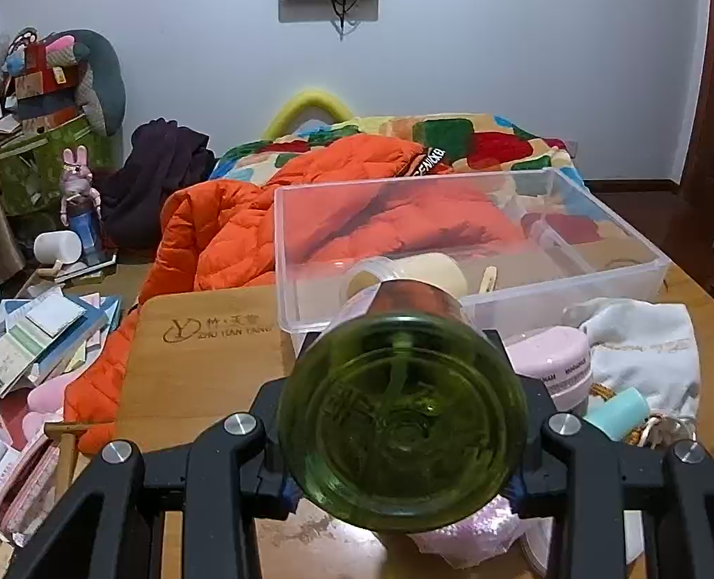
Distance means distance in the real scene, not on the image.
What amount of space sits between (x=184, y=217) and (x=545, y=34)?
73.83 inches

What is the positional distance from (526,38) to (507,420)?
6.716ft

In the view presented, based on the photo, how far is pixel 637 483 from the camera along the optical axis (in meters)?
0.06

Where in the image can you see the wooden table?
[203, 377]

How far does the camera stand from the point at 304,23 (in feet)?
4.93

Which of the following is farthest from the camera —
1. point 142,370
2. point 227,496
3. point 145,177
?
point 145,177

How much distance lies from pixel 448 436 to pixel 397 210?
29.4 centimetres

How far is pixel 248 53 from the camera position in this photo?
1.55 metres

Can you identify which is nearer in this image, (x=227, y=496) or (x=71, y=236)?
(x=227, y=496)

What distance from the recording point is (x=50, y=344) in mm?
604

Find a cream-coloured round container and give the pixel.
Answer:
[413,271]

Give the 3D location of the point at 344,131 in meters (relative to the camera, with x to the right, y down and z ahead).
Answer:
(-0.039, -0.429, 1.112)

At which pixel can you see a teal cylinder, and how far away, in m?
(617,412), 0.192 m

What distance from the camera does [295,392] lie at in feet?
0.25

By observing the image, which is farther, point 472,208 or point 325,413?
point 472,208

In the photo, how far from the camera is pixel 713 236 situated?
65.06 inches

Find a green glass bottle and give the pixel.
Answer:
(403, 422)

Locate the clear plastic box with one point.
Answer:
(467, 245)

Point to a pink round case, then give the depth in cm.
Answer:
(548, 360), 19.6 cm

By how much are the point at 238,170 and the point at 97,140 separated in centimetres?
106.1

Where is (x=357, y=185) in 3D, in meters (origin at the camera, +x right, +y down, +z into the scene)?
(0.000, -0.083, 0.333)

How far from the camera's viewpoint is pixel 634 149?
1976 mm

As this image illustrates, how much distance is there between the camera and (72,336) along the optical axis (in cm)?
64.3
